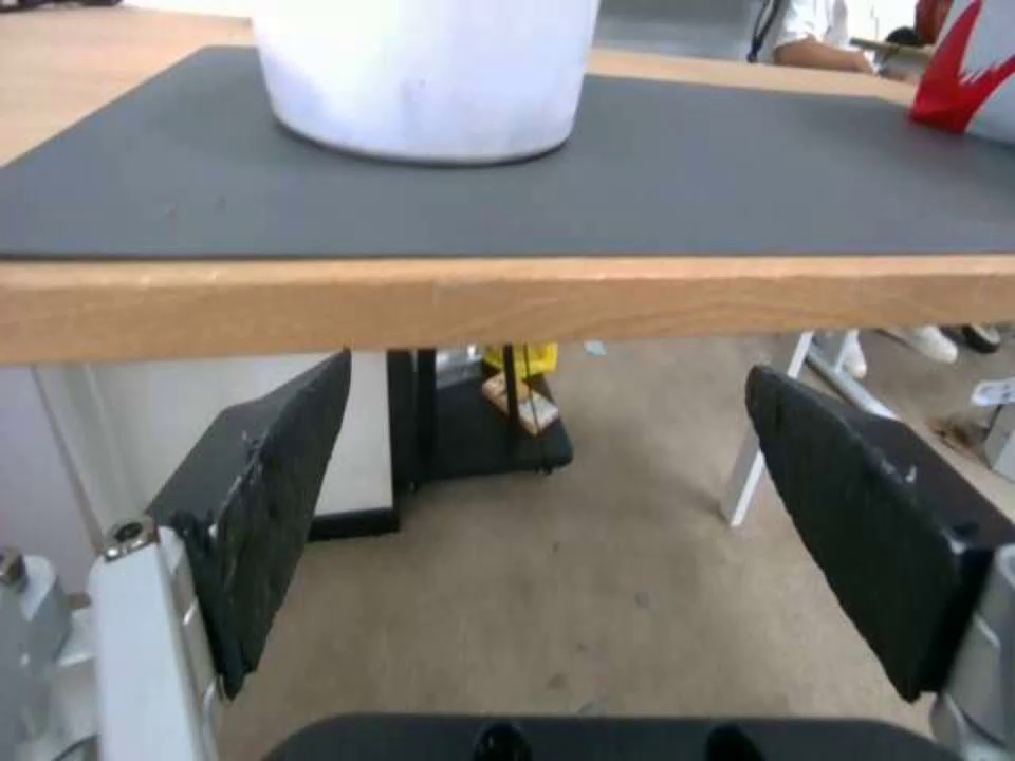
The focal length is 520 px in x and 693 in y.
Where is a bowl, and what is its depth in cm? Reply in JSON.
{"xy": [423, 73], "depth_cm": 26.6}
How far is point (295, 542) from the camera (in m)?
0.100
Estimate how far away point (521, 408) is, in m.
1.305
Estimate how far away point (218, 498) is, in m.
0.079
